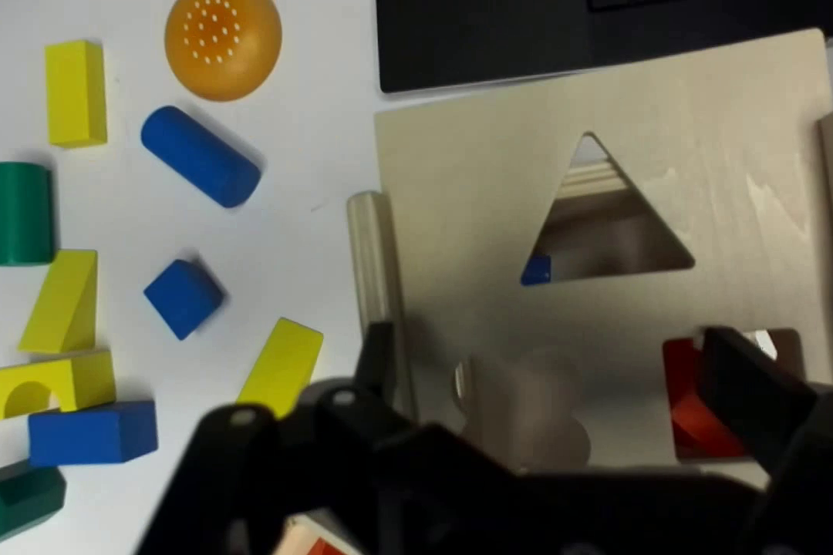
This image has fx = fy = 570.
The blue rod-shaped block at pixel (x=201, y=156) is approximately 29 mm in width.
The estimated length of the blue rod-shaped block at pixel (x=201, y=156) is 68 mm.
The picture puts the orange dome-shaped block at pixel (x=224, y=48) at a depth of 313 mm.
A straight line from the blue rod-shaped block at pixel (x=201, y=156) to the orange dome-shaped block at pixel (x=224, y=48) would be 63 mm long.
